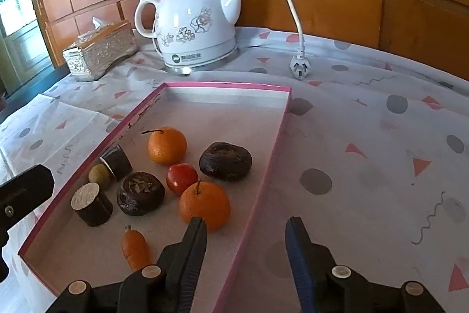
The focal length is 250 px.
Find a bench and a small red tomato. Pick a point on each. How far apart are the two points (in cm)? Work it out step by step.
Bench: pixel (395, 136), depth ≈ 26.6 cm
Small red tomato: pixel (182, 178), depth ≈ 21.4 cm
Offset in the image plane ≈ 23.9 cm
Depth offset = 26.6 - 21.4 = 5.2 cm
Distance = √(offset in the image plane² + depth offset²) = √(23.9² + 5.2²) = 24.5 cm
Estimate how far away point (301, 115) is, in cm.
29.9
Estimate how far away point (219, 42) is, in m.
0.417
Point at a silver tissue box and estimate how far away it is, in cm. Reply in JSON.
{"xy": [101, 50], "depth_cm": 49.7}
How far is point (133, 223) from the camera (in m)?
0.206
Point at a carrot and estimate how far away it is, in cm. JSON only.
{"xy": [135, 247], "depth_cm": 17.0}
